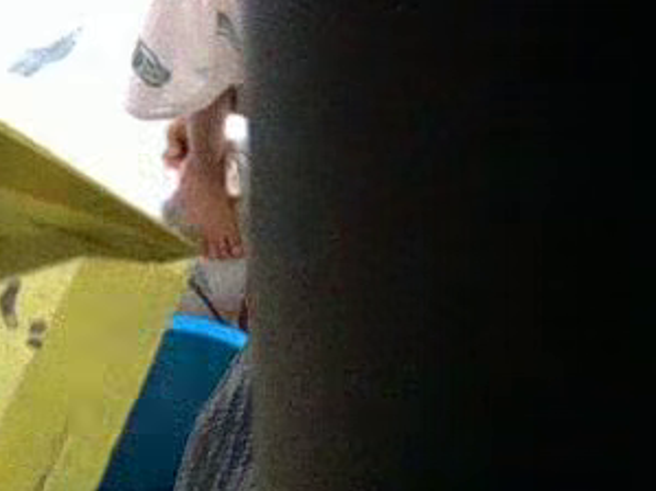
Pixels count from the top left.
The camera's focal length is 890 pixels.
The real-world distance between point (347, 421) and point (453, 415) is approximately 0.9 cm.
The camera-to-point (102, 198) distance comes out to 66.0 cm.
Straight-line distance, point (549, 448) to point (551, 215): 1.8 cm.
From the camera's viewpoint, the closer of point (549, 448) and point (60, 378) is point (549, 448).
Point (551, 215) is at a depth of 6.0 cm.
